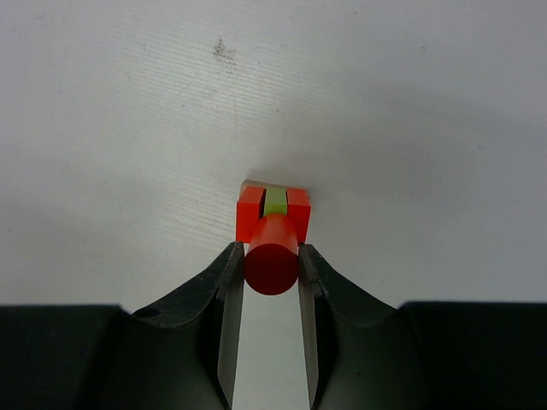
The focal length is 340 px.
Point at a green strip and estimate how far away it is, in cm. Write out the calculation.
Location: (276, 196)
Edge pixels: (265, 202), (286, 202)
Apparent span = 286 - 265 = 21 px
True span ~ 1.2 cm
Depth = focal length * true span / apparent span = 340 * 1.2 / 21 = 19.4 cm
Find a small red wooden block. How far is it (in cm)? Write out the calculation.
Location: (249, 207)
Edge pixels: (236, 212), (260, 216)
Apparent span = sqrt((260 - 236)**2 + (216 - 212)**2) = 24 px
True span ~ 1.4 cm
Depth = focal length * true span / apparent span = 340 * 1.4 / 24 = 19.8 cm
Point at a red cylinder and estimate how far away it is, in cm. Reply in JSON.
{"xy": [272, 255], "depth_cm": 14.1}
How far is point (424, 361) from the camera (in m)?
0.031
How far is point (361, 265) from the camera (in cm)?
27.5
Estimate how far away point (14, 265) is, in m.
0.286
